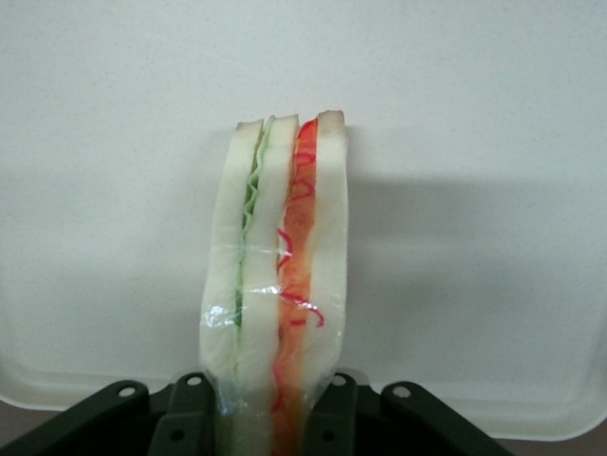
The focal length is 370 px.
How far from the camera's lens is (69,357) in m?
0.221

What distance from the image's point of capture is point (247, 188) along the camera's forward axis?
0.126m

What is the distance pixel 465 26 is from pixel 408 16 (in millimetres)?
26

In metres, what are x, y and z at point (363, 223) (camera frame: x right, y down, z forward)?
(0.030, -0.005, 0.191)

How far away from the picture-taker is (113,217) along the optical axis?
0.636ft

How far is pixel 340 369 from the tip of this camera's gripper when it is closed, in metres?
0.066

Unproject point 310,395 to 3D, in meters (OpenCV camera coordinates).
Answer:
(0.001, 0.047, 0.107)

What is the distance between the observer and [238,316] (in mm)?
112

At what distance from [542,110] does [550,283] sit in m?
0.092

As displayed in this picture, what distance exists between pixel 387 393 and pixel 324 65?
140 millimetres

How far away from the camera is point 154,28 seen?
0.545 ft

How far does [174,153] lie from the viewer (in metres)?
0.183

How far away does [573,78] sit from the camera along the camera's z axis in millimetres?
168

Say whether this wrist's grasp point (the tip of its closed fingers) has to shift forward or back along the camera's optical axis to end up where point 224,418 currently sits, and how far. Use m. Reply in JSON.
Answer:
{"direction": "back", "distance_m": 0.057}

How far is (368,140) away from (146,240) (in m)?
0.128

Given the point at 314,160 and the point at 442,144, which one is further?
the point at 442,144

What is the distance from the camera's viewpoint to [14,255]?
0.660 ft

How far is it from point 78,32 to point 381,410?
20.0cm

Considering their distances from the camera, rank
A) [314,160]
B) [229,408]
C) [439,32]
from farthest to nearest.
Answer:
[439,32] > [314,160] > [229,408]

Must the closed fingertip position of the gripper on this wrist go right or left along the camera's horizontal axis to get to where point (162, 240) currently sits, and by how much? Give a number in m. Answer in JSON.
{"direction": "left", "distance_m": 0.065}

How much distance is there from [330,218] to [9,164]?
0.174 m

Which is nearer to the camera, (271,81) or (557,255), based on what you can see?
(271,81)

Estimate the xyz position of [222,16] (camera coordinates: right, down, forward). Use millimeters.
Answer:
(-38, -97, 164)

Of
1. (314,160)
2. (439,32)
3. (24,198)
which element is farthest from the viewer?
(24,198)

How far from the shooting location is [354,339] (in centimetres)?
21.2

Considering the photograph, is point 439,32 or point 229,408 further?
point 439,32

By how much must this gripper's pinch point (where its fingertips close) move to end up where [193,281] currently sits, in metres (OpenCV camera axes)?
(-0.051, -0.025, 0.041)
